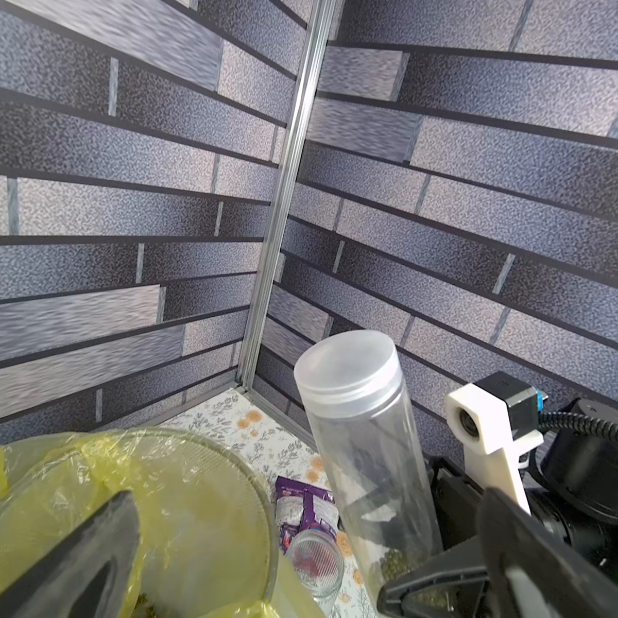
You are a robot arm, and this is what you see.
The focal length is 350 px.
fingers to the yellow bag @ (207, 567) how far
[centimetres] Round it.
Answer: approximately 38 cm
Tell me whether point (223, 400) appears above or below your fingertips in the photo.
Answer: above
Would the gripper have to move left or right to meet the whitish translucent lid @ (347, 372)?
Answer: right
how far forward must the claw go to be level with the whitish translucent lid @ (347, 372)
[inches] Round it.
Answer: approximately 3 in
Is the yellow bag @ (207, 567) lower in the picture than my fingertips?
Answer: yes
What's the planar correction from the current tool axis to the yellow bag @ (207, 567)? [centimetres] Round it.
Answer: left by 11 cm, down by 33 cm
